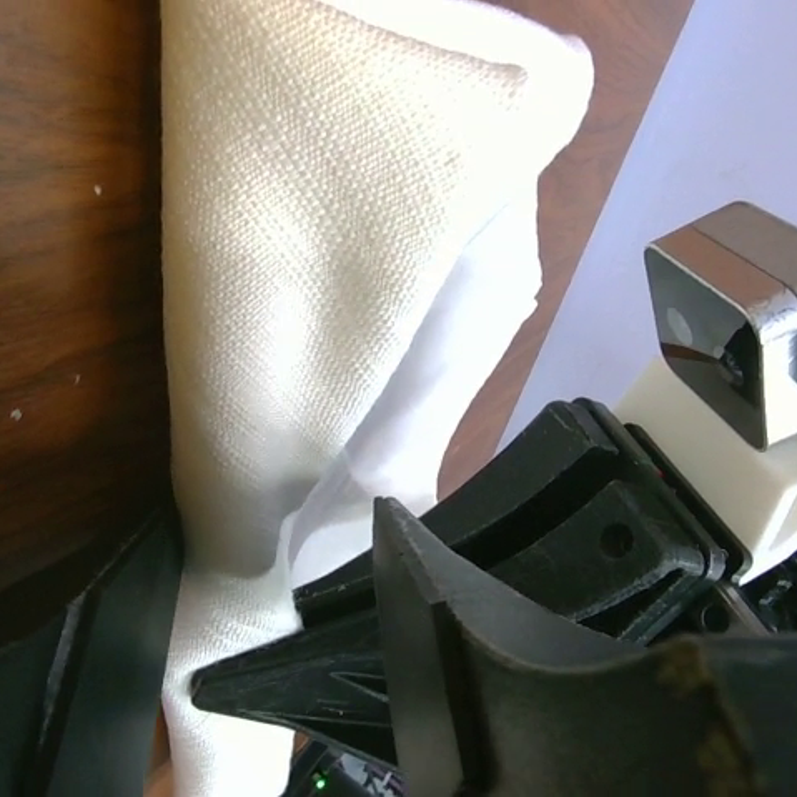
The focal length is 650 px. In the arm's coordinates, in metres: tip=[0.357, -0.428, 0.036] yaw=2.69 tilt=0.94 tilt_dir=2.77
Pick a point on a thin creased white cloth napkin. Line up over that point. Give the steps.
Thin creased white cloth napkin: pixel (356, 140)
Going straight down, the gripper lands at: (277, 510)
Offset right in the picture ≈ 0.012 m
Offset up in the picture ≈ 0.083 m
Picture right, in the arm's axes = (cos(yaw), sin(yaw)) = (cos(2.69), sin(2.69)) = (-0.900, 0.436)
Picture up, in the arm's axes = (-sin(yaw), cos(yaw)) = (-0.436, -0.900)
Move = offset right × picture right + offset up × picture up = 0.012 × (-0.900, 0.436) + 0.083 × (-0.436, -0.900) = (-0.047, -0.069) m
Target = tip + move = (0.357, -0.428) + (-0.047, -0.069) = (0.310, -0.497) m
Length of the move = √((-0.047)² + (-0.069)²) = 0.083 m
Lined up already (within 0.02 m)? 0.083 ≥ 0.02, so no
